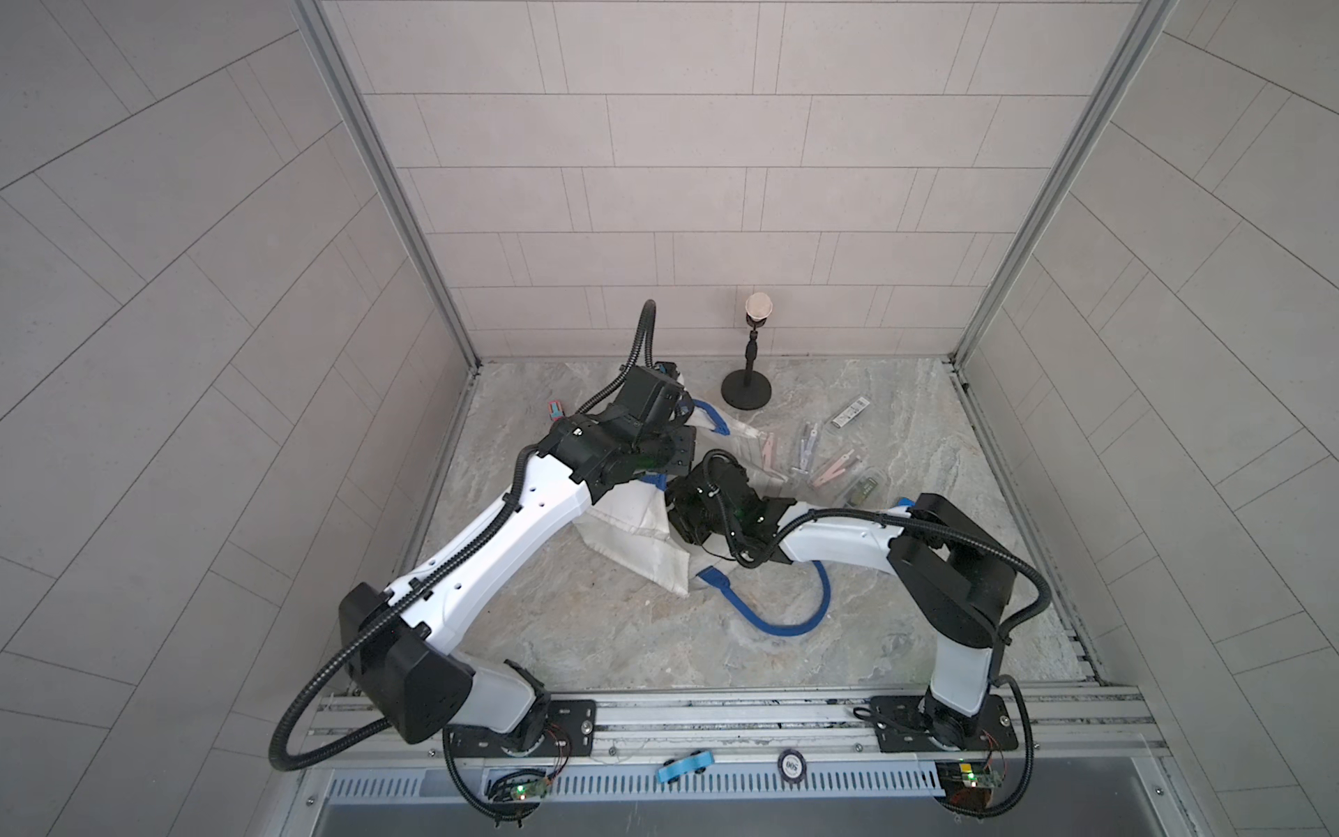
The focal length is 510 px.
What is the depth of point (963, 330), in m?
1.200
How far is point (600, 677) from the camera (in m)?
0.787
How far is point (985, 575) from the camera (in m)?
0.496
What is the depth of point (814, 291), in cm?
112.1
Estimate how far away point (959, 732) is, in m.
0.639
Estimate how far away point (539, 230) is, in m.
1.009
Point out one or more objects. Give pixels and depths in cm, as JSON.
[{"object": "green compass in clear case", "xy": [863, 491], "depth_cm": 98.1}, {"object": "pink compass in clear case", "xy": [831, 472], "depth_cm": 101.6}, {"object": "blue tape piece", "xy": [703, 758], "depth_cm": 69.8}, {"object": "black stand with pink ball", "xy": [748, 388], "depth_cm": 115.2}, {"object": "round black badge", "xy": [791, 763], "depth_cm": 71.2}]
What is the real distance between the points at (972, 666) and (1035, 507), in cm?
59.6
